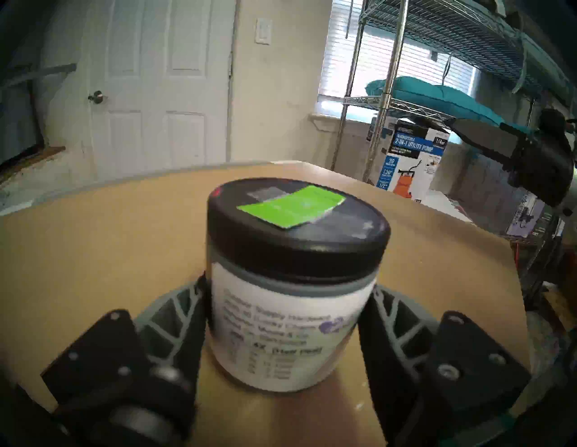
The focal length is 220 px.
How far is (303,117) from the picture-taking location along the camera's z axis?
1.044 metres

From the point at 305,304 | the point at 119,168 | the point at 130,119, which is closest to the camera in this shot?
the point at 305,304

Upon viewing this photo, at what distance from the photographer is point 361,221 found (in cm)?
8.0

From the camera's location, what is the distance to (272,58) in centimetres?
91.7

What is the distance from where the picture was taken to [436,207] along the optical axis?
82.6 cm

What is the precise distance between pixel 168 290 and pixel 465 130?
329mm

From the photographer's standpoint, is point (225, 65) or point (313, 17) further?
point (225, 65)

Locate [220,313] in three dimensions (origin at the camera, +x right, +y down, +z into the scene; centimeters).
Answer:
(-2.6, 3.5, 8.2)

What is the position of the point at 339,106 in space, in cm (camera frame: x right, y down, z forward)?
(27.2, -60.2, 109.7)

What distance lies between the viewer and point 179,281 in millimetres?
149

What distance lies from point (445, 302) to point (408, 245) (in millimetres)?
89

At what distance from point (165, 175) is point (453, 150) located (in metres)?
1.426

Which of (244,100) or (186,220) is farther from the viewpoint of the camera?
(244,100)

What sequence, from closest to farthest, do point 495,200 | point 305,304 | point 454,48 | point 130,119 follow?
1. point 305,304
2. point 454,48
3. point 495,200
4. point 130,119

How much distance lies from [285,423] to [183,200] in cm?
24.3

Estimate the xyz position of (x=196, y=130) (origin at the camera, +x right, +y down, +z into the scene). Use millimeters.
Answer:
(-475, -480, 1094)

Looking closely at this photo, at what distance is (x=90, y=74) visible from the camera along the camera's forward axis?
897 millimetres

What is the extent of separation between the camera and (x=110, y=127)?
3.460ft

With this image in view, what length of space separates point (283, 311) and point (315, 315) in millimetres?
11

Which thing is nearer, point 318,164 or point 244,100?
point 244,100

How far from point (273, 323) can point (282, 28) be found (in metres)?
1.187

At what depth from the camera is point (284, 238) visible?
0.062 m

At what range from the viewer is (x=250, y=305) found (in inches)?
2.79
